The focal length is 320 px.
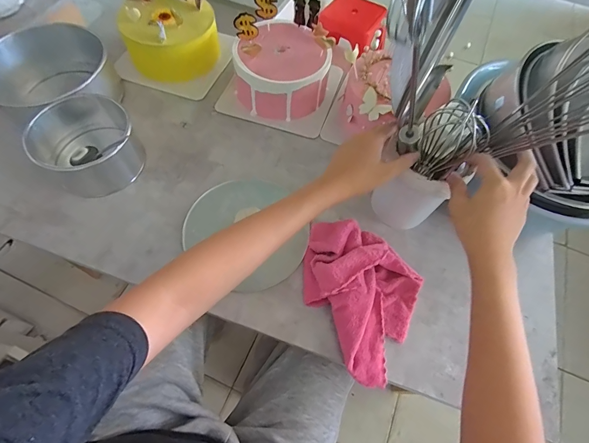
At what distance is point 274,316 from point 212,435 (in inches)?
6.88

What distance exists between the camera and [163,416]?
0.440m

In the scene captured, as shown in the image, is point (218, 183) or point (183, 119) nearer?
point (218, 183)

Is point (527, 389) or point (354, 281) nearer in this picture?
point (527, 389)

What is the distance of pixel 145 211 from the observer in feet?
1.655

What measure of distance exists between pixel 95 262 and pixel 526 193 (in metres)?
0.555

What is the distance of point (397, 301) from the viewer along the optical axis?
0.460 metres

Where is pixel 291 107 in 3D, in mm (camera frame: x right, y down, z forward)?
(-5, -208, 587)

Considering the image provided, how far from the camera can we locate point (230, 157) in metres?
0.569

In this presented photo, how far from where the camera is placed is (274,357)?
0.508 meters

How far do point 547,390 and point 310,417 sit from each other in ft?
1.024

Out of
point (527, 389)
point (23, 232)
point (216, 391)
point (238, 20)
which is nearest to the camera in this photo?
point (527, 389)

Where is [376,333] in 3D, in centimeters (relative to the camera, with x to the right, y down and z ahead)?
(11.1, 15.1, 43.5)

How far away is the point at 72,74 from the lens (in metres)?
0.640

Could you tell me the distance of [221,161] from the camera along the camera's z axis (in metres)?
0.565

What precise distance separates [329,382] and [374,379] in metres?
0.072

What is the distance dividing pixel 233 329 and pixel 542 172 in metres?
0.746

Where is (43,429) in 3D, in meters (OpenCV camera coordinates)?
(-0.144, 0.120, 0.185)

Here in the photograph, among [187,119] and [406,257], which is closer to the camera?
[406,257]

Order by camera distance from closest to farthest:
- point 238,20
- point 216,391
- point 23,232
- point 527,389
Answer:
point 527,389, point 23,232, point 238,20, point 216,391

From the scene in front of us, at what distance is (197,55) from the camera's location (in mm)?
628

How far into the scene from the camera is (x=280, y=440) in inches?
16.88

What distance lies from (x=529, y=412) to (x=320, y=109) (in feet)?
1.794
